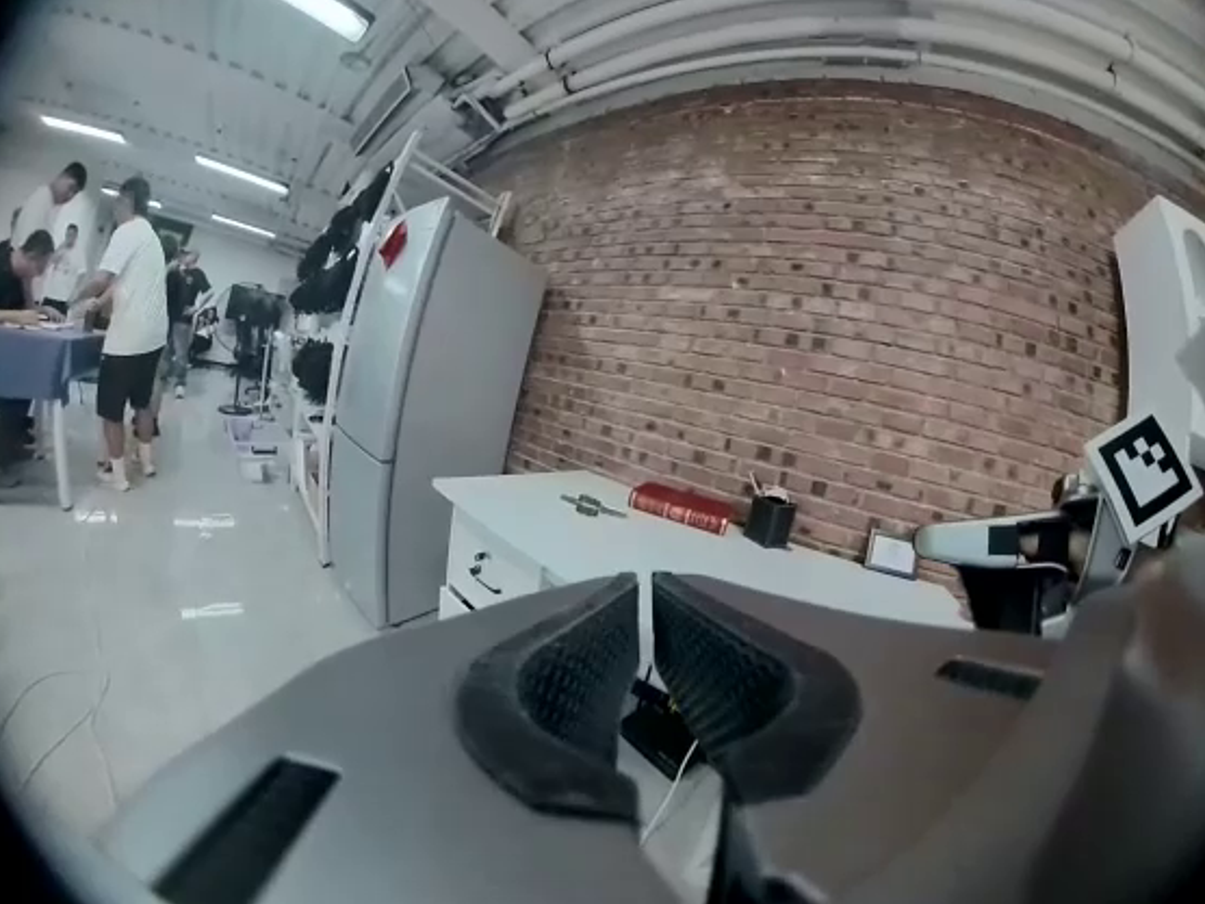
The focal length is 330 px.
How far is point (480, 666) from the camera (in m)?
0.053
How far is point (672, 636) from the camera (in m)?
0.092
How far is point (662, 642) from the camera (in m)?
0.097
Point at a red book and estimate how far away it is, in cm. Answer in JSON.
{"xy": [659, 499], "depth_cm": 86.3}
